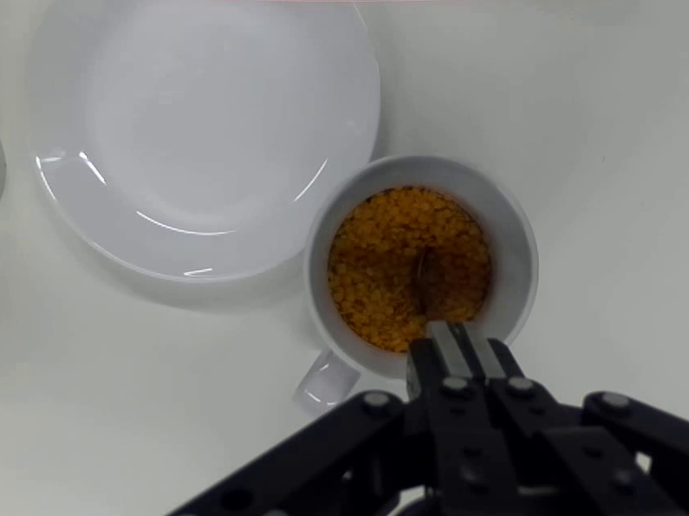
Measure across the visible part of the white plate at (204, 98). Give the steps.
Physical size ~ 18.5 cm
Edges: (30, 140), (374, 140)
Size in pixels = 374 - 30 = 344 px
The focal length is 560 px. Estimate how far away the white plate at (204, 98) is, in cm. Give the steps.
Depth = focal length * physical size / size in pixels = 560 * 18.5 / 344 = 30.1 cm
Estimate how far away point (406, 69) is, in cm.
30.2
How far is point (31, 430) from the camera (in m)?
0.32
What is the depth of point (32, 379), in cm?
31.5
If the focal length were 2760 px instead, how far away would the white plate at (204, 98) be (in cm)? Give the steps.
Depth = focal length * physical size / size in pixels = 2760 * 18.5 / 344 = 148.4 cm
